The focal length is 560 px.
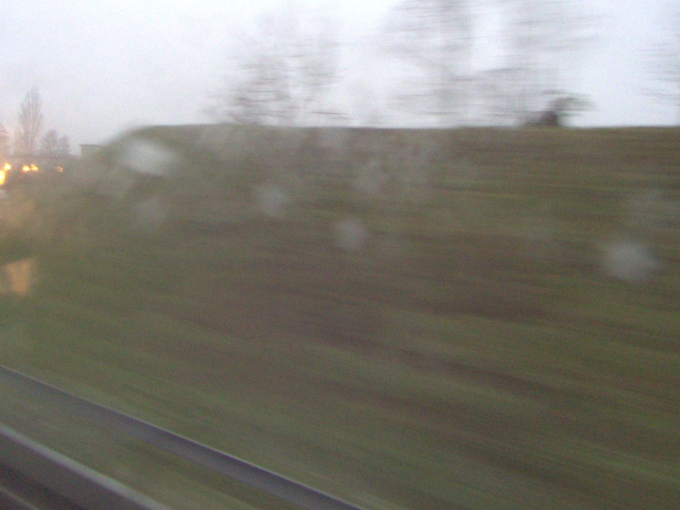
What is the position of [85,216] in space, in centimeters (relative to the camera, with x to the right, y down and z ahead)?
(-428, -63, 904)

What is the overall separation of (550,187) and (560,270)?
1471mm

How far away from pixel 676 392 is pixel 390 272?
8.89ft

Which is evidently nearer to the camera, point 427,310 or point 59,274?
point 427,310

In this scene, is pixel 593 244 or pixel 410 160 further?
pixel 410 160

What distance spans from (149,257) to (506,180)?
15.7ft

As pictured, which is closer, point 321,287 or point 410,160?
point 321,287

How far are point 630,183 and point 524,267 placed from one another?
1900 mm

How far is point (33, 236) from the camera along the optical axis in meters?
8.93

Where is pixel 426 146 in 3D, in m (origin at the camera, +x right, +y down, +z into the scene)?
(1.25, -1.54, 8.41)

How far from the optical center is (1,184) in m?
35.2

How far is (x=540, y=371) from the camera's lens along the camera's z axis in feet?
16.3

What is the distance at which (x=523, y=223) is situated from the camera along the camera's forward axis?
6.52m

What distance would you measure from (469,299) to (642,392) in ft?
5.36

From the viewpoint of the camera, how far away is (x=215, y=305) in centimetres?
644

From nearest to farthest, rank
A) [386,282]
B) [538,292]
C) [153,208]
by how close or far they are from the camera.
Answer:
[538,292] < [386,282] < [153,208]

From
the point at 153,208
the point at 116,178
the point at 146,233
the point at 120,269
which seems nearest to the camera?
the point at 120,269

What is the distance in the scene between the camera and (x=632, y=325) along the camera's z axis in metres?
5.18

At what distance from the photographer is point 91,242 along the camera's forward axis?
8222mm

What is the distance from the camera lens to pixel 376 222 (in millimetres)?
7008

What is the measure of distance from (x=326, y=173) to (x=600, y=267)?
12.8 feet

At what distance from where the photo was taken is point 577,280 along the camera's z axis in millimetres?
5706

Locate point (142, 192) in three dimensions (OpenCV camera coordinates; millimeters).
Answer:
(-3357, -1025, 9244)
